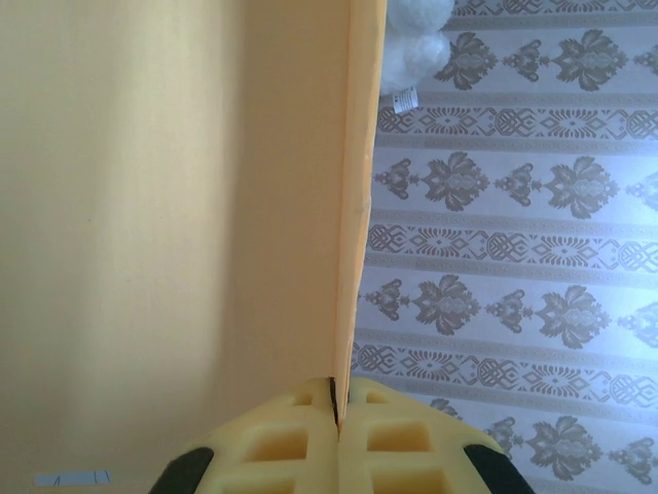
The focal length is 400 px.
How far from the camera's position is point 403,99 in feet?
1.367

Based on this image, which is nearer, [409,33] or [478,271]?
[409,33]

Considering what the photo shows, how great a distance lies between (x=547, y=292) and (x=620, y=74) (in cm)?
25.1

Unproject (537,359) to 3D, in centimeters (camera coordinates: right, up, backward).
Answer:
(22.6, -12.4, -43.9)

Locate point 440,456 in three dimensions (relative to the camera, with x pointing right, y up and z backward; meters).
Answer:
(0.016, -0.031, -0.060)

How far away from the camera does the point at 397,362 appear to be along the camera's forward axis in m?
0.466

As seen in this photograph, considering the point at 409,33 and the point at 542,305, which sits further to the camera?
the point at 542,305

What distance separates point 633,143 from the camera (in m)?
0.429

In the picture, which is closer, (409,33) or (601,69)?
(409,33)

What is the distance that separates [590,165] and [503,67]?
0.147 m

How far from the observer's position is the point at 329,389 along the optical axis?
0.274 ft

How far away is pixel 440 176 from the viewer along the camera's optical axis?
1.525 ft

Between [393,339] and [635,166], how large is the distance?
0.324 meters

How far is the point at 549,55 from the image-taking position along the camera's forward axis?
17.64 inches

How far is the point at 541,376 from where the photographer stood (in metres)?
0.437

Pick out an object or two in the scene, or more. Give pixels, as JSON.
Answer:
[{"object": "box panel", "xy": [355, 206]}]

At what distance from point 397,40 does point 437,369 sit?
343 millimetres

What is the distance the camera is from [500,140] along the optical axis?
1.491ft
